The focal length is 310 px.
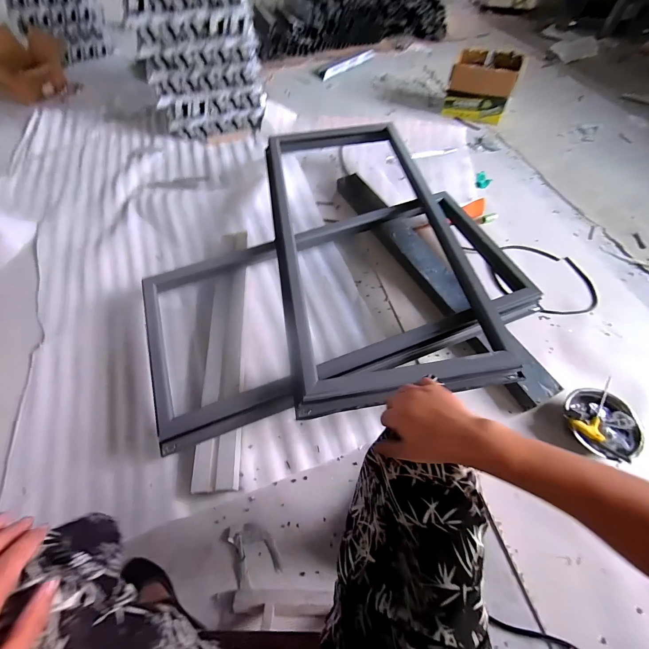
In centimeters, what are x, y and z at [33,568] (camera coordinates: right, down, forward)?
(-28.4, 23.8, 30.5)

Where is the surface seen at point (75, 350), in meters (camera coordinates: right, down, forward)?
(-0.800, 0.083, 1.007)

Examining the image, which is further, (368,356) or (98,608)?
(368,356)

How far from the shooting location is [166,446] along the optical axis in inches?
30.98

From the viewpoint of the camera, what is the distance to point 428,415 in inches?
14.32

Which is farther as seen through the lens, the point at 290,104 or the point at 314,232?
the point at 290,104

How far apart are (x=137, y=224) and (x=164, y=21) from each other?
85.3 centimetres

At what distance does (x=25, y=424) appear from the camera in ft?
2.873

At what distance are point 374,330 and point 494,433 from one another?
28.85 inches

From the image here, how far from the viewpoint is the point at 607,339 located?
99.3cm

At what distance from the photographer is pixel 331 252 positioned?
4.027 ft

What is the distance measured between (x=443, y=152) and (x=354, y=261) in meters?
0.837

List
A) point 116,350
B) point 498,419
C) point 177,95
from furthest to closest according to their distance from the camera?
point 177,95 → point 116,350 → point 498,419

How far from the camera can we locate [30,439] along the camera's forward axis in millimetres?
852

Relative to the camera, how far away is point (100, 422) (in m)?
0.883

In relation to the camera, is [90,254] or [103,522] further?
[90,254]

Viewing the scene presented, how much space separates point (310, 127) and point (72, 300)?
55.89 inches

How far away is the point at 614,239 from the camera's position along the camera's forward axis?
1.305 metres

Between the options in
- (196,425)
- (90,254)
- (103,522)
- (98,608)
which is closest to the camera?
(98,608)

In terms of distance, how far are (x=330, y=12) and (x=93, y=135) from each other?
1.736m

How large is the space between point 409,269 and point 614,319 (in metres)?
0.686

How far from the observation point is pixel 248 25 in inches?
54.76

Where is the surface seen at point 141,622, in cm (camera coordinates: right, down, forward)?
(-20.2, 32.9, 34.5)
